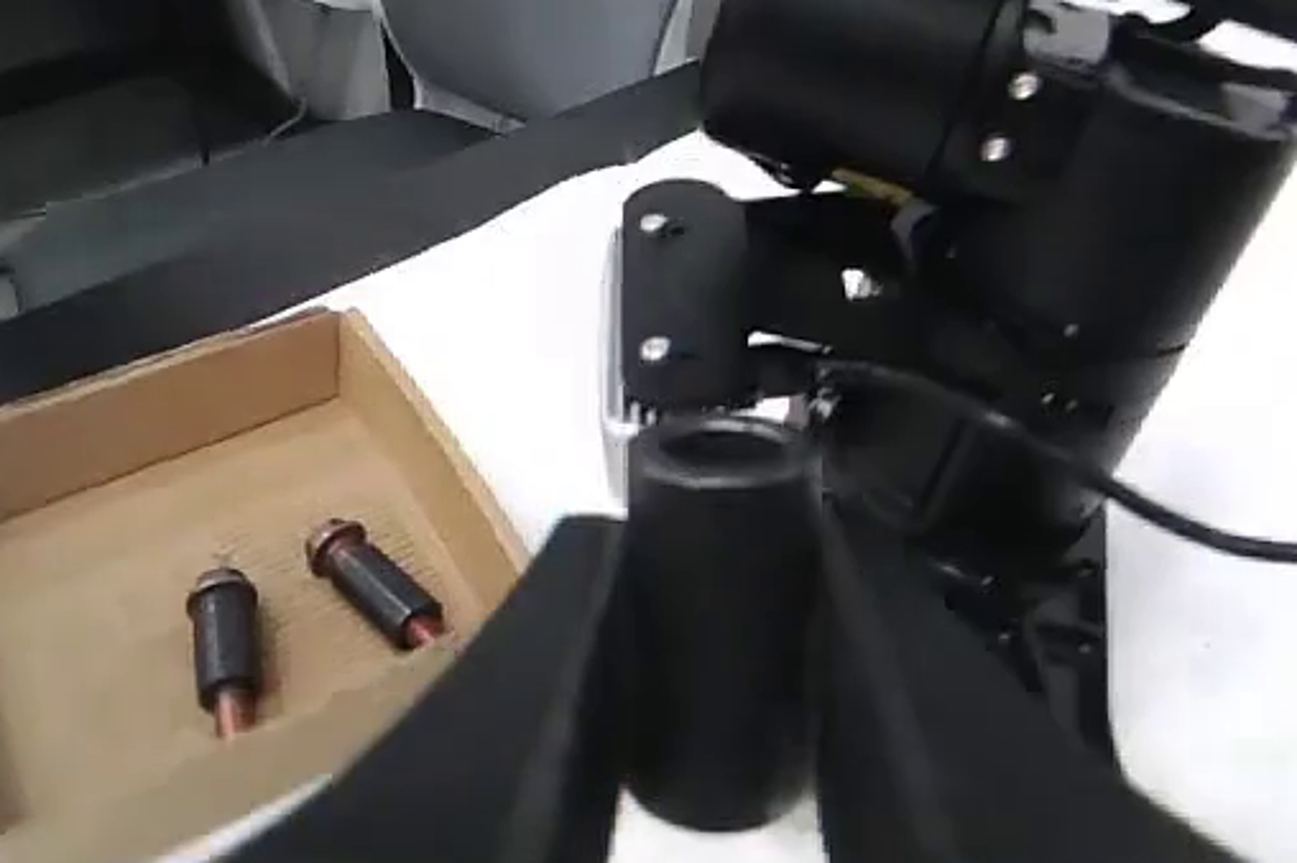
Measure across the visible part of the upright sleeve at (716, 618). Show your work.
True size ≈ 3.5 cm
Endpoints: (716, 417), (716, 831)
Size in the image = 831 - 417 = 414 px
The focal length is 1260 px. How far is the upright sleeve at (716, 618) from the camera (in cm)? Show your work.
Distance from the camera = focal length · true size / size in the image = 1260 · 3.5 / 414 = 10.7 cm
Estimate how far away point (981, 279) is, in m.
0.24
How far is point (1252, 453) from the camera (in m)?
0.47
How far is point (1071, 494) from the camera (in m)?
0.26
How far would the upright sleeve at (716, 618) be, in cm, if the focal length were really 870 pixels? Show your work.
Distance from the camera = focal length · true size / size in the image = 870 · 3.5 / 414 = 7.4 cm
